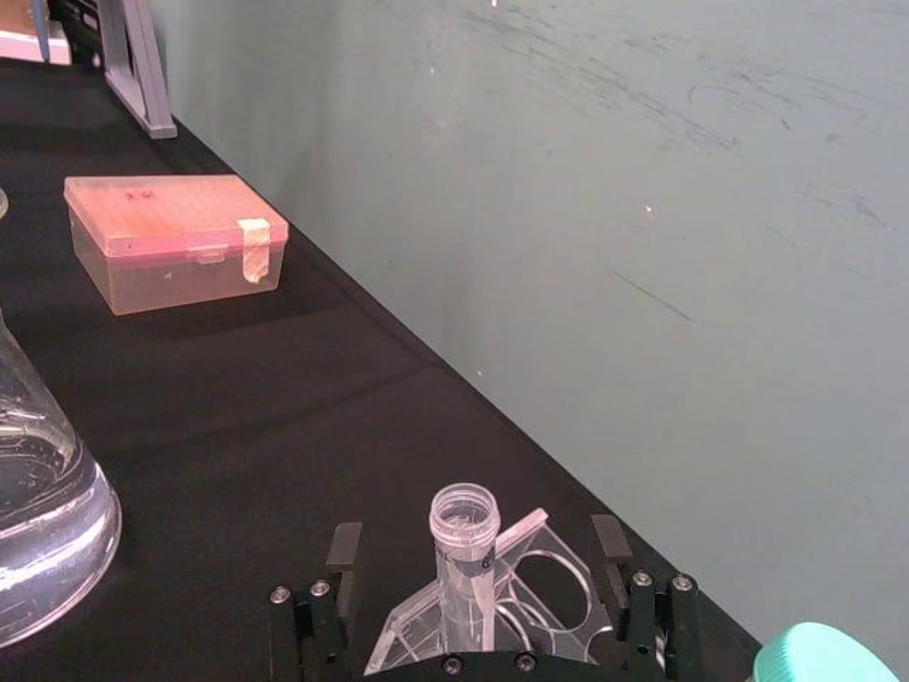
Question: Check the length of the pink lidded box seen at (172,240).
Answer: 13.7 cm

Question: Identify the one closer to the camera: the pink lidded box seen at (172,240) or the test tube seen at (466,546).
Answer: the test tube

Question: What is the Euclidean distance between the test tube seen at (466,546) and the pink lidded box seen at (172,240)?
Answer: 28.5 cm

